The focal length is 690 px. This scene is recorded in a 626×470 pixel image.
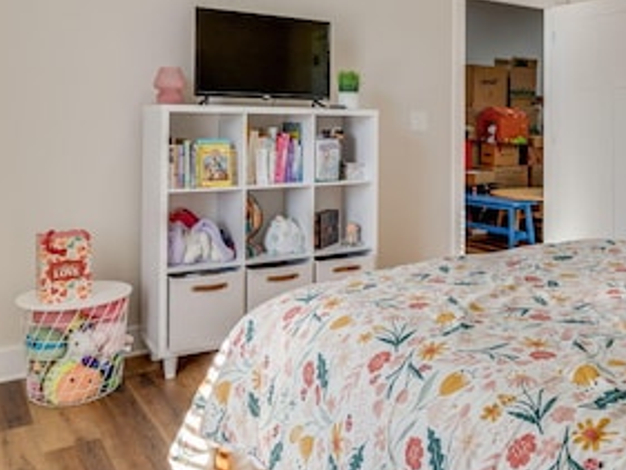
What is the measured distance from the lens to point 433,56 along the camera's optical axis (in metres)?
3.95

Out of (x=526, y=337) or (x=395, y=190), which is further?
(x=395, y=190)

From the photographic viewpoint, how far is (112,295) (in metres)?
2.92

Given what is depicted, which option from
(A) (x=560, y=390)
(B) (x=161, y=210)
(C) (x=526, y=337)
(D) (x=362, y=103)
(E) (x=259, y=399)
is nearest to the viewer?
(A) (x=560, y=390)

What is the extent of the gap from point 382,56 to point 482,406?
120 inches

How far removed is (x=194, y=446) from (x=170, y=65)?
1.97 m

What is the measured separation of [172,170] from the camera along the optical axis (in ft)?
10.0

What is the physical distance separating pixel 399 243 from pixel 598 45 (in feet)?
5.72

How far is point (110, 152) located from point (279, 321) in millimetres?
1922

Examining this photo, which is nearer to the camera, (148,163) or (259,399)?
(259,399)

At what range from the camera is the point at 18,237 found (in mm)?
3121

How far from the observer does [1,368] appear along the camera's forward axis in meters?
3.15

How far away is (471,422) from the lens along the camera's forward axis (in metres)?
1.03

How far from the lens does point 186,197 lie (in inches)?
132

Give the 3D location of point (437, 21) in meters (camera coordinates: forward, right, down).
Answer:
(3.94, 0.75, -1.28)

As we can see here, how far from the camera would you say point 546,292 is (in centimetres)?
159

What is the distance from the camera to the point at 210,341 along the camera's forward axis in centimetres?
318

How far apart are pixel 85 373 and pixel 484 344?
201 centimetres

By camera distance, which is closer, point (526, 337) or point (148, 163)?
point (526, 337)

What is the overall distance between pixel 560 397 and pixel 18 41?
108 inches

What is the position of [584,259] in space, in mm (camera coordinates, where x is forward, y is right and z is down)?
(1957, 802, 73)

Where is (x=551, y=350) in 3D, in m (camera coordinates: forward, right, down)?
(1.18, 0.42, 0.20)

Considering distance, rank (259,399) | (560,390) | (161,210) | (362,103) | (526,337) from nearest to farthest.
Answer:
(560,390) → (526,337) → (259,399) → (161,210) → (362,103)
